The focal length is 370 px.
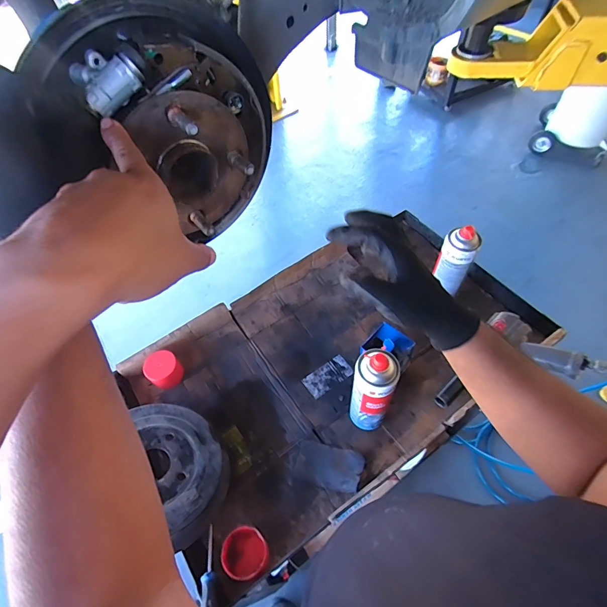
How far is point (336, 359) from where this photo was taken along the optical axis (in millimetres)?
772

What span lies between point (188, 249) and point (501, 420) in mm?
366

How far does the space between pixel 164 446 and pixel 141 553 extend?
1.361ft

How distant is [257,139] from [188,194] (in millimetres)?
103

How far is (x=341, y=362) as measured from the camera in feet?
2.53

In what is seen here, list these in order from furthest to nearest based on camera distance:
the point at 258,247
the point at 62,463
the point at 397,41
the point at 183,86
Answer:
the point at 258,247, the point at 397,41, the point at 183,86, the point at 62,463

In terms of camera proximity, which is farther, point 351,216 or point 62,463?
point 351,216

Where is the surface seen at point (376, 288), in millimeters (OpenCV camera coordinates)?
(76, -16, 384)

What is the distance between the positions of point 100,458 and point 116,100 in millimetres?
264

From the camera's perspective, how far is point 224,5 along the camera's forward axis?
0.50 metres

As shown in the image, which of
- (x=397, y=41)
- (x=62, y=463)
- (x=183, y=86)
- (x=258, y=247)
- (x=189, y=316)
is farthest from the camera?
(x=258, y=247)

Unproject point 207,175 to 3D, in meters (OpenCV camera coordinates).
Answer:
(-0.095, -0.126, 0.362)

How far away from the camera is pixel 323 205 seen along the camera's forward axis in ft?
7.44

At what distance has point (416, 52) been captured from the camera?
48.5 cm

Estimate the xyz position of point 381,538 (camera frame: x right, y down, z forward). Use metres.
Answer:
(0.075, 0.227, 0.356)

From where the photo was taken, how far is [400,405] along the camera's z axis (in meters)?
0.71

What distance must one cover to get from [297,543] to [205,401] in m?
0.30

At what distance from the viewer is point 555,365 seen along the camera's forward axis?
0.67m

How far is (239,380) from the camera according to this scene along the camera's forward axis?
0.76 meters

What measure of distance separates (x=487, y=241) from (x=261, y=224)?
1.41m

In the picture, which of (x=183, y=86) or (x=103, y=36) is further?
(x=183, y=86)

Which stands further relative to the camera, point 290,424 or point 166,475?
point 290,424

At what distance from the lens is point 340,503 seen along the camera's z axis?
61.6 centimetres
